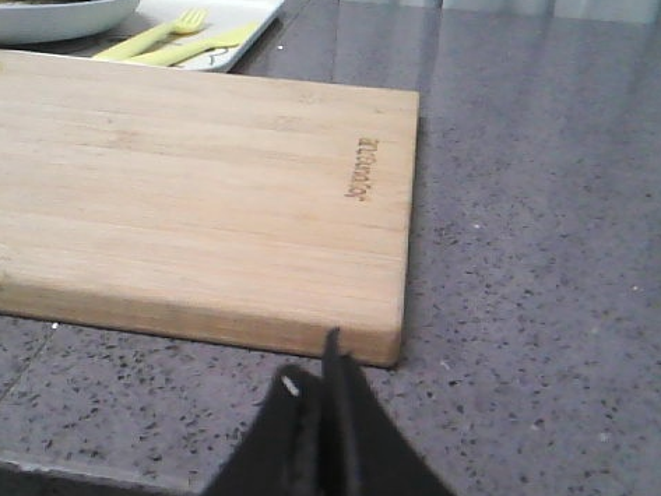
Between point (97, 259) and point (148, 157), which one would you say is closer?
point (97, 259)

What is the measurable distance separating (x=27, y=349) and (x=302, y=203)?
4.72 inches

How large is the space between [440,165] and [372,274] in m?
0.142

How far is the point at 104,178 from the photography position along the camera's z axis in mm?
296

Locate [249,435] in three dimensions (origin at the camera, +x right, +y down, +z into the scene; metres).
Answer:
(-0.011, 0.024, 0.090)

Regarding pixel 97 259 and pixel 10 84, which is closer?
pixel 97 259

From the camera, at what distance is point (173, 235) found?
0.259 m

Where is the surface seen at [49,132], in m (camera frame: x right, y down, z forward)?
(-0.139, -0.057, 0.336)

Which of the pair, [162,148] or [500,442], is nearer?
[500,442]

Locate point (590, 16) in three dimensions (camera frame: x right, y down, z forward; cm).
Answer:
(26.3, -23.5, 70.6)

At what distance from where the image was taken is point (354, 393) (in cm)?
10.0

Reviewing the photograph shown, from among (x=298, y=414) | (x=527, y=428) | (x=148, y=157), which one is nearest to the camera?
(x=298, y=414)

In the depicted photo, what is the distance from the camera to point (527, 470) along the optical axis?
19.6 centimetres

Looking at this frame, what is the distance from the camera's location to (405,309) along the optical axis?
0.256m

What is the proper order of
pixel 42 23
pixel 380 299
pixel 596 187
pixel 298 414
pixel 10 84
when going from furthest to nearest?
pixel 42 23 → pixel 10 84 → pixel 596 187 → pixel 380 299 → pixel 298 414

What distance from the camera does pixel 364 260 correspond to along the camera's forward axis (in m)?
0.253

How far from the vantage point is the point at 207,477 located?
185 mm

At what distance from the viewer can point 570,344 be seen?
0.809 feet

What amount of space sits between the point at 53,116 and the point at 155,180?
3.73 inches

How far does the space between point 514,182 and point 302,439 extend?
0.294 meters

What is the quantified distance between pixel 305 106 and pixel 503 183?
0.384 ft

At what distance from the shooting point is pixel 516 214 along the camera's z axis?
328 mm

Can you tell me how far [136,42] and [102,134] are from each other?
0.185 meters
